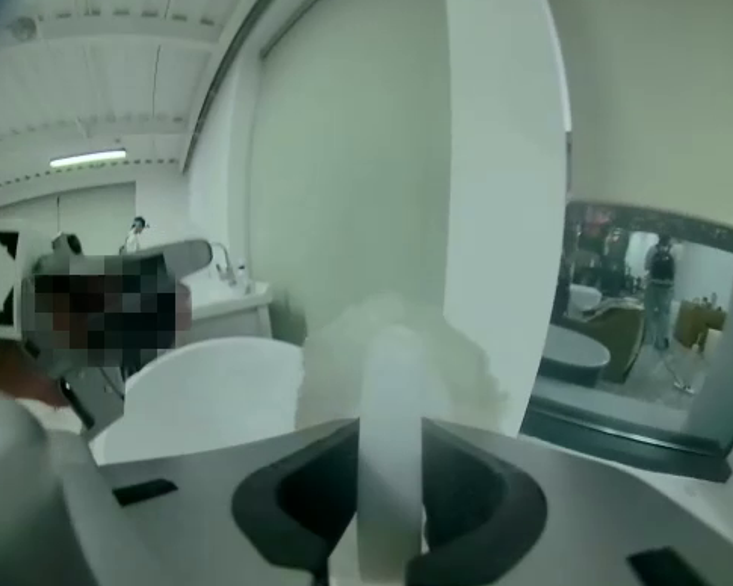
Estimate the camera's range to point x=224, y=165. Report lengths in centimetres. 145.9 cm
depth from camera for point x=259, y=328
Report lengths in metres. 1.104 m
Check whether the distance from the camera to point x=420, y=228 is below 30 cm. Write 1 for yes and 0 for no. 0
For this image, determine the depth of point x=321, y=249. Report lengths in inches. 41.4 in
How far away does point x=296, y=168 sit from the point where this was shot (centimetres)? 109.7 cm
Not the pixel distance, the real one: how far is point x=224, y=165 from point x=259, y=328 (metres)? 1.251 m
